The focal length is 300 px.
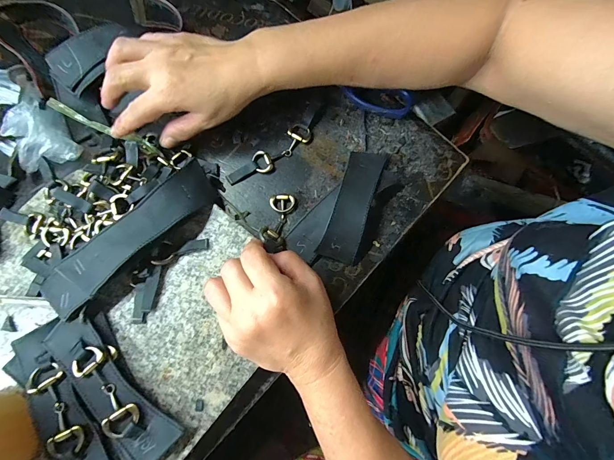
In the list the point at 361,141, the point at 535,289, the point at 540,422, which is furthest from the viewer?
the point at 361,141

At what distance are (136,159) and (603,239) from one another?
0.377 metres

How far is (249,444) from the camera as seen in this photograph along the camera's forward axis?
48.9 cm

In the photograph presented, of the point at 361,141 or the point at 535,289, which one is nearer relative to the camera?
the point at 535,289

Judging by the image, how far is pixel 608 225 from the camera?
18.7cm

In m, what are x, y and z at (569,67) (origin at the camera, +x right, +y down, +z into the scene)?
(0.179, -0.111, 0.205)

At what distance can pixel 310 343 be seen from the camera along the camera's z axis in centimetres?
23.7

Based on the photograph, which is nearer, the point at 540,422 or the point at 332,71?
the point at 540,422

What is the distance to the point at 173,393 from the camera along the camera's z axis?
0.258 meters

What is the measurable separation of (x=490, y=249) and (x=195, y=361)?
33.1 cm

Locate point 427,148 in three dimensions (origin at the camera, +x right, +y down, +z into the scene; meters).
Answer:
(0.132, -0.089, 0.329)

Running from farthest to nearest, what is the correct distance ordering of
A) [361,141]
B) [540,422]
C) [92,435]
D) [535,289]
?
[361,141] → [92,435] → [535,289] → [540,422]

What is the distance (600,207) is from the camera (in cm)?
20.8

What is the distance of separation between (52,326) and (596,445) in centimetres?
38.3

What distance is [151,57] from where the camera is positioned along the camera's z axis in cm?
26.3

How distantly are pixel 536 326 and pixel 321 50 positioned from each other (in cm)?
27.0

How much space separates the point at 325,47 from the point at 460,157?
0.186 metres

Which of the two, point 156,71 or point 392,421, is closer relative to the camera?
point 156,71

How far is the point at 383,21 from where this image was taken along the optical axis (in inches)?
9.87

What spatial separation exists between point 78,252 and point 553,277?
0.373 metres

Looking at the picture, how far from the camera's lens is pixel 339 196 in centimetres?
28.7

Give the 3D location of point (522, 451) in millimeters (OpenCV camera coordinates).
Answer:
(137, 141, 191)

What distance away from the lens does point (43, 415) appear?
23.7 centimetres
